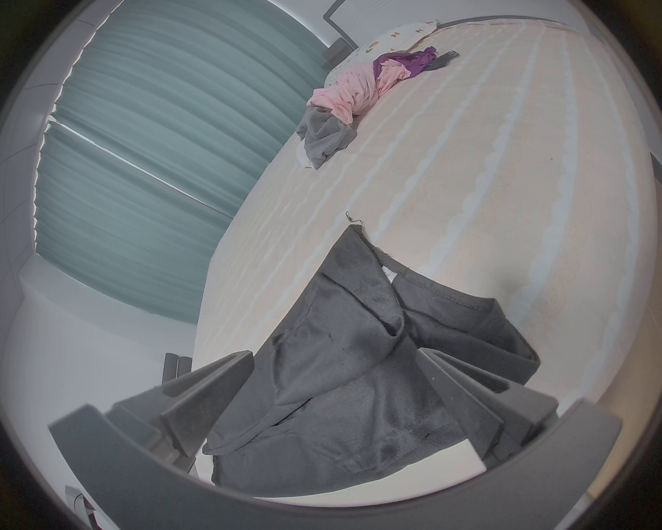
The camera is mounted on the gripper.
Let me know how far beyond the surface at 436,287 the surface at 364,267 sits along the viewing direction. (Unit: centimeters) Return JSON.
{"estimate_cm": 4.8}
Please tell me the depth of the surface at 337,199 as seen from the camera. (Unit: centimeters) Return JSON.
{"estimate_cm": 28.4}
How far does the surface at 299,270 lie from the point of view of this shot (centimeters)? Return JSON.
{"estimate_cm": 28.0}
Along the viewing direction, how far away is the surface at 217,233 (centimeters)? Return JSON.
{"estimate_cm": 151.5}
